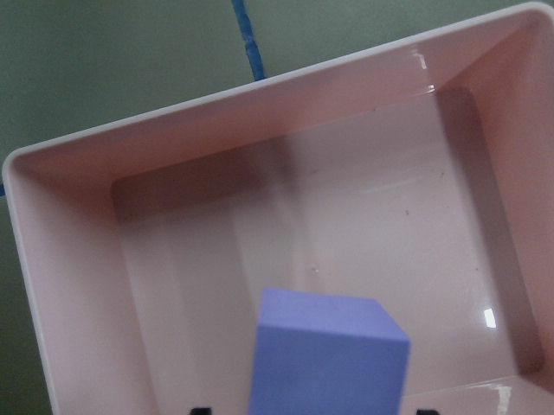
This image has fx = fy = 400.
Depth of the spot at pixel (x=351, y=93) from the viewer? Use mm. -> 268 millimetres
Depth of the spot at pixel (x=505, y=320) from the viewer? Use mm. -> 299 millimetres
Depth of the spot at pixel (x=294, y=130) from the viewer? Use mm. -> 322 millimetres
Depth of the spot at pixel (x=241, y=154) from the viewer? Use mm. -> 328 millimetres
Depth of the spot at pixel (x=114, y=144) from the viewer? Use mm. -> 257 millimetres
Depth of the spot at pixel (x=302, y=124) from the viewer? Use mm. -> 310 millimetres
